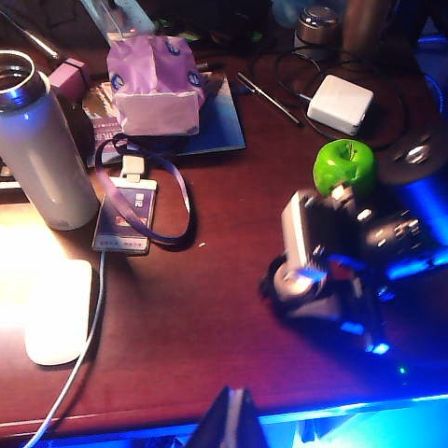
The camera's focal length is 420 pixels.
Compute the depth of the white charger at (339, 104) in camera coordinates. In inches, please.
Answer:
24.5 in.
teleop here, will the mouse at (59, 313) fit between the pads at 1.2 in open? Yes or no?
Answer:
No.
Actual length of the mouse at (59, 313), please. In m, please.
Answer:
0.113 m.
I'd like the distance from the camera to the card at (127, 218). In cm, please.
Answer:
50.6 cm.
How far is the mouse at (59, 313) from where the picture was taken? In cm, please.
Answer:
43.6 cm.
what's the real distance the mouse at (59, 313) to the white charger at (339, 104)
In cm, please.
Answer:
45.3 cm.
